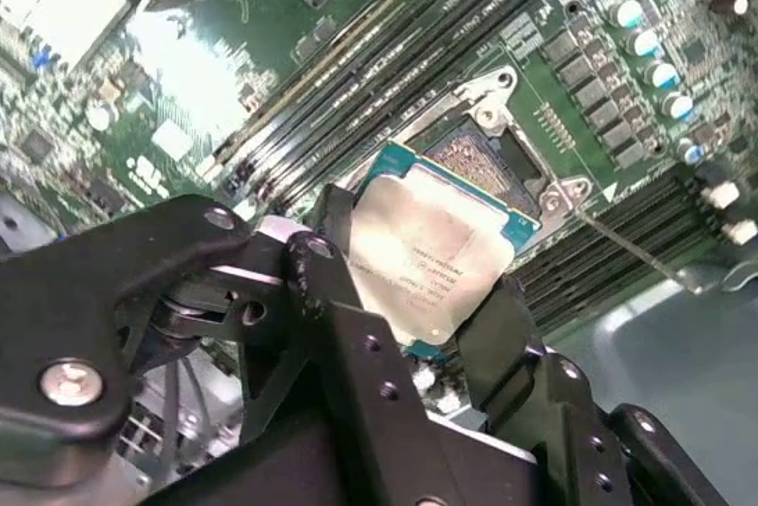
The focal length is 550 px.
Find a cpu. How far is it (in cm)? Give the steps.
Pixel: (422, 264)
Endpoints: (352, 210), (490, 290)
Size in the image = sqrt((490 - 352)^2 + (290 - 210)^2) = 160 px
Physical size ≈ 4.2 cm
Depth = focal length * physical size / size in the image = 550 * 4.2 / 160 = 14.4 cm
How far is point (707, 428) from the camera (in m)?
0.19
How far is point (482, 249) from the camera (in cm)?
14.0
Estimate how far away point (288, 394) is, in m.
0.09
